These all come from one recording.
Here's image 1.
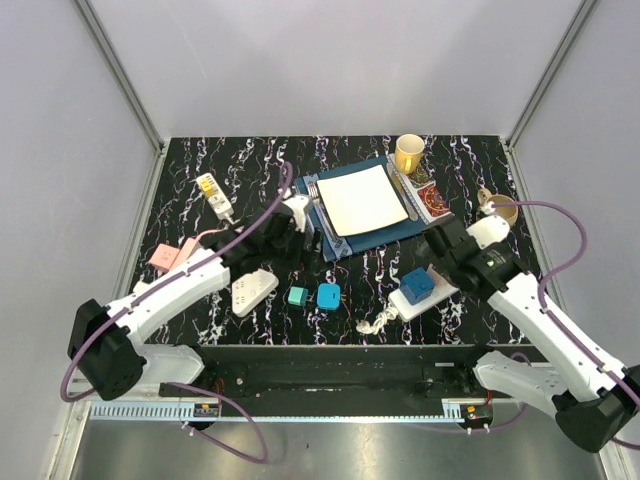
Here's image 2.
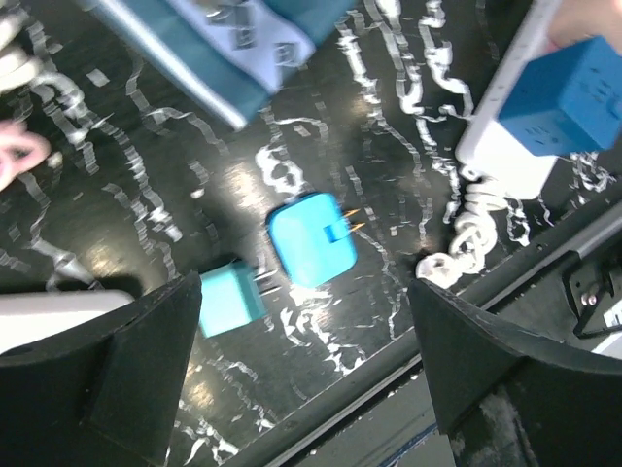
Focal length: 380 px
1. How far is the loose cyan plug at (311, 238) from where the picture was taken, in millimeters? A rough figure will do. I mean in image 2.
287
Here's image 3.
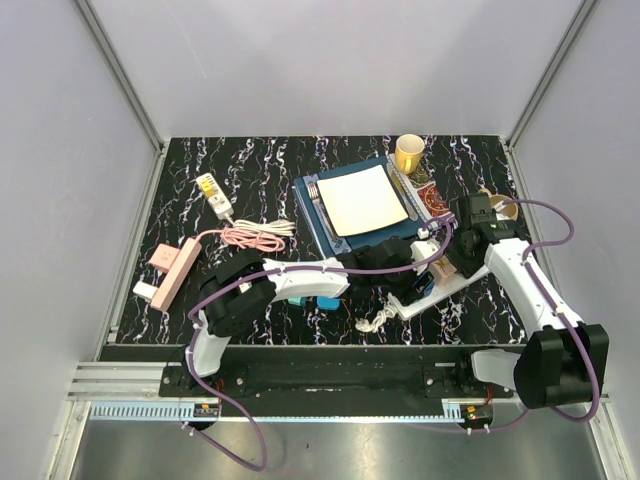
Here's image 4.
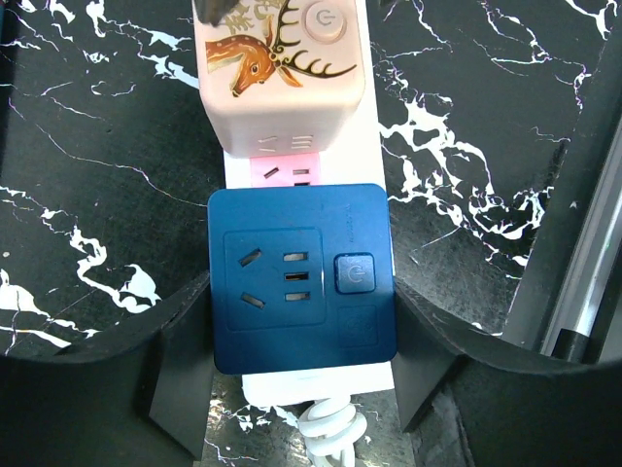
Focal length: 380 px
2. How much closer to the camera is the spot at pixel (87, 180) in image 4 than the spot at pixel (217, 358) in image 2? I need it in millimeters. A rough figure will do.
93
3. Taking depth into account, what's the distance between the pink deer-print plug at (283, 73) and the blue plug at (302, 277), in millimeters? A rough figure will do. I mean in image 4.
67
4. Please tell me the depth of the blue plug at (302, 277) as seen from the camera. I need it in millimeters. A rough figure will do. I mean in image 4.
121
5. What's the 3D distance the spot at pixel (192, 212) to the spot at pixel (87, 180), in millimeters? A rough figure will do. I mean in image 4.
57
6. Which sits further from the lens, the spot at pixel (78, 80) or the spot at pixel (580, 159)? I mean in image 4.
spot at pixel (580, 159)
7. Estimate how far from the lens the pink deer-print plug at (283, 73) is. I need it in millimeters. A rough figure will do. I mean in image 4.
125
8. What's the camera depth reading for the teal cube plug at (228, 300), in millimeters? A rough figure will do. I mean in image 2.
262
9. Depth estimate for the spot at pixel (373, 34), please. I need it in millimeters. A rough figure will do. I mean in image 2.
298
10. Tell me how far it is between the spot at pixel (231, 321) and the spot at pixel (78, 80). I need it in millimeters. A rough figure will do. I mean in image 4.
173
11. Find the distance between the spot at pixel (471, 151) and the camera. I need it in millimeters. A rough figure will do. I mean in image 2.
312
